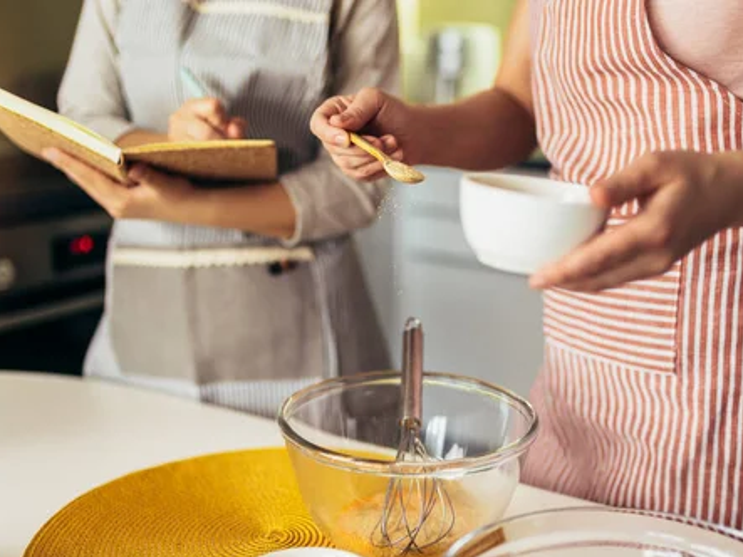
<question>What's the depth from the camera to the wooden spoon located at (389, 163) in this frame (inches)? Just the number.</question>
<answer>50.0</answer>
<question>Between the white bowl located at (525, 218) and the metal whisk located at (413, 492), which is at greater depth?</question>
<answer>metal whisk</answer>
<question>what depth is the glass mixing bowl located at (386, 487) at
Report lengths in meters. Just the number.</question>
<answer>1.221</answer>
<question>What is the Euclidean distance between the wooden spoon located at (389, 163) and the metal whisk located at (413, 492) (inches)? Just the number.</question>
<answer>11.5</answer>
